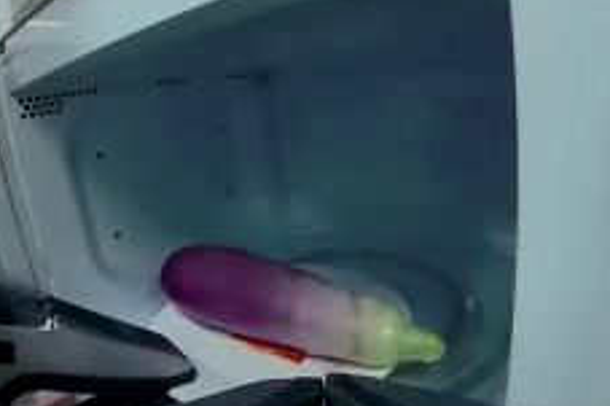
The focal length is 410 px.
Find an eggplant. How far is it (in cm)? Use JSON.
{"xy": [229, 291], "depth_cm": 21.2}
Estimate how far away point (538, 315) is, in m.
0.08
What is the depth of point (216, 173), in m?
0.39
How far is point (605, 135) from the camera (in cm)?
6.3
